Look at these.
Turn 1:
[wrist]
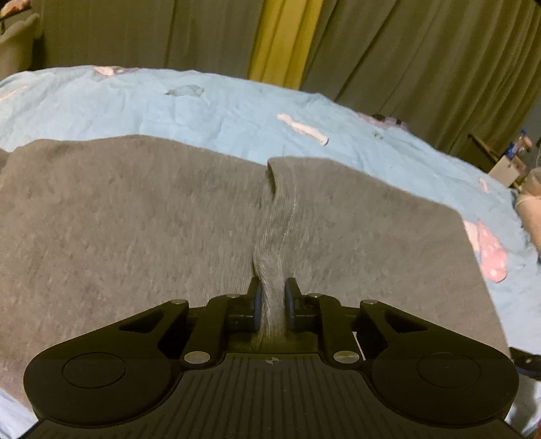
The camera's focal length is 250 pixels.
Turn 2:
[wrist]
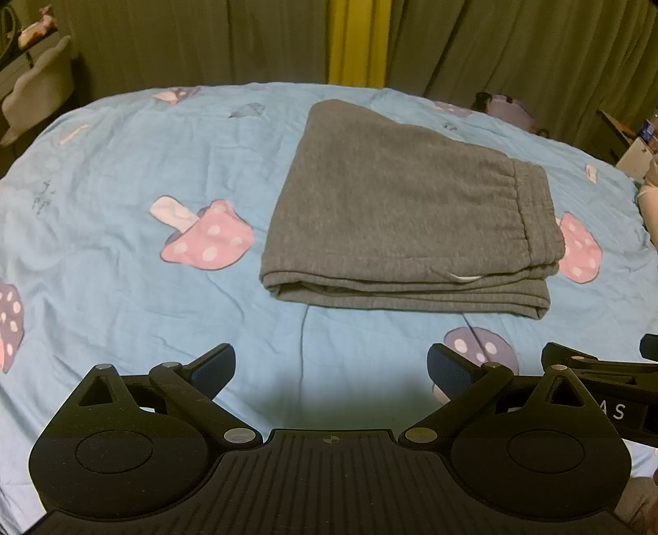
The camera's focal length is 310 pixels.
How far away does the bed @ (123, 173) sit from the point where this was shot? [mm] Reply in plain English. 399 mm from the camera.
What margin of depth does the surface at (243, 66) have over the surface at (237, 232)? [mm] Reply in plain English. Just about 741 mm.
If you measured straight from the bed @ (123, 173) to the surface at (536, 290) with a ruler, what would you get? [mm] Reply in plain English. Roughly 605 mm.
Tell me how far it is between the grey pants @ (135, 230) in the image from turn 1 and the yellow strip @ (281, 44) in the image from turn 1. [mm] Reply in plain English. Estimated: 1089 mm.
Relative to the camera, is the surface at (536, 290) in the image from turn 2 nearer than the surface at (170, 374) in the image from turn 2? no
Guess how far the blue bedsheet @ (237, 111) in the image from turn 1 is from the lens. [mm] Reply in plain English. The blue bedsheet @ (237, 111) in the image from turn 1 sits about 357 mm away.
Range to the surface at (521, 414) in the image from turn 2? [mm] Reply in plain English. About 61 mm.
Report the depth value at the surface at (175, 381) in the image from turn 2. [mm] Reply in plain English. Estimated at 83 mm.
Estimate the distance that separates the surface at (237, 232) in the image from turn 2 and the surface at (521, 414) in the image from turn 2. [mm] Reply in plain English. About 339 mm.
